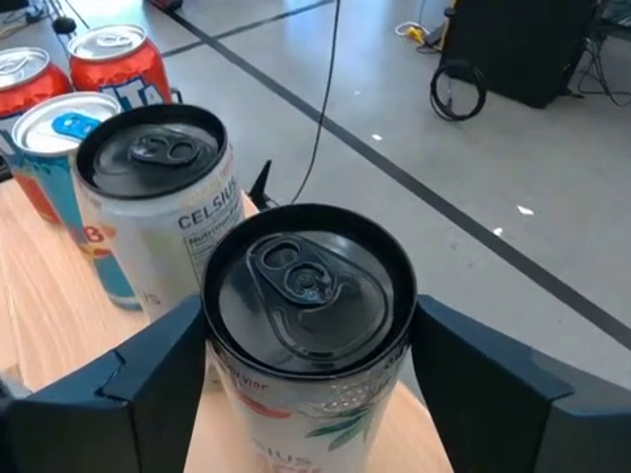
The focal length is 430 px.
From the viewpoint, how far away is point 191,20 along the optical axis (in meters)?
3.066

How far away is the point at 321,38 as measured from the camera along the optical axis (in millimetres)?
2839

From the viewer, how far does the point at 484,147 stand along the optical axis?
6.751 ft

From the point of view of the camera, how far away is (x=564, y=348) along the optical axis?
137.6 cm

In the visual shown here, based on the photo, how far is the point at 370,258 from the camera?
0.118 m

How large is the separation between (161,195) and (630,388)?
1.561 meters

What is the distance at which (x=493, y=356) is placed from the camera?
0.075 m

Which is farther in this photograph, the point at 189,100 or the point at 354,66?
the point at 354,66

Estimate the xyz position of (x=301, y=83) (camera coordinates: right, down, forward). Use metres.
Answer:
(-0.086, -0.879, 2.452)

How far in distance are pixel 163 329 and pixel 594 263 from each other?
6.012 feet

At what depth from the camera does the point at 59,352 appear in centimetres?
25.7

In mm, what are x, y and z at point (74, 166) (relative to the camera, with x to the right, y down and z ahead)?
(-84, -25, 140)

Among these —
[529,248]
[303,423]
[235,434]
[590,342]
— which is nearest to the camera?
[303,423]

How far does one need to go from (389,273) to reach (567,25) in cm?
237.6

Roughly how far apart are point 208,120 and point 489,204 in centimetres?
180.9

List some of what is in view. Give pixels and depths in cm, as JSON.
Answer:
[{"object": "pale can", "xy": [151, 185], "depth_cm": 14.0}, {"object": "white can", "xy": [309, 281], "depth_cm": 10.9}]

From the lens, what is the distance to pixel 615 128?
85.07 inches

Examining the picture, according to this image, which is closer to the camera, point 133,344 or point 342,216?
point 133,344
